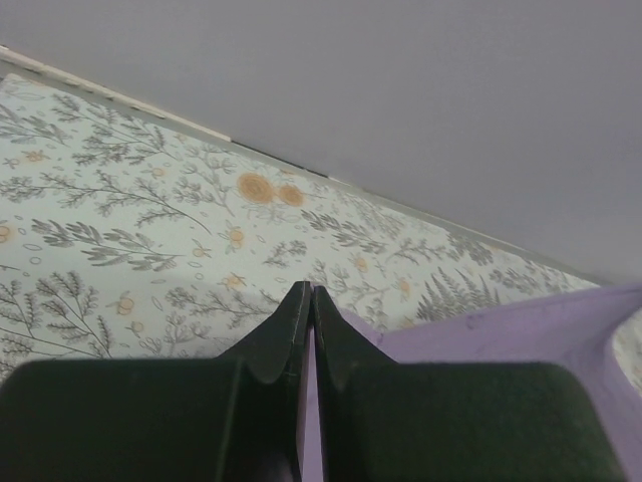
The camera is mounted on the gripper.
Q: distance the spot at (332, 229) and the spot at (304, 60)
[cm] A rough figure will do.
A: Just about 17 centimeters.
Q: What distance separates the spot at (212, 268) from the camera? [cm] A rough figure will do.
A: Depth: 34 centimeters.
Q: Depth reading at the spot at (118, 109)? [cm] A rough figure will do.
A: The spot at (118, 109) sits about 38 centimeters away.
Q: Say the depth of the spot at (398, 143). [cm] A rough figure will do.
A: Looks like 46 centimeters.
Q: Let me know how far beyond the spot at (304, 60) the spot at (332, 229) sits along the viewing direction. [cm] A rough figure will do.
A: Close to 6 centimeters.
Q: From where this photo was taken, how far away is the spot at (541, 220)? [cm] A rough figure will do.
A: Estimated at 57 centimeters.
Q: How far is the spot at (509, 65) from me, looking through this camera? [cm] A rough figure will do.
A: Looks like 37 centimeters.
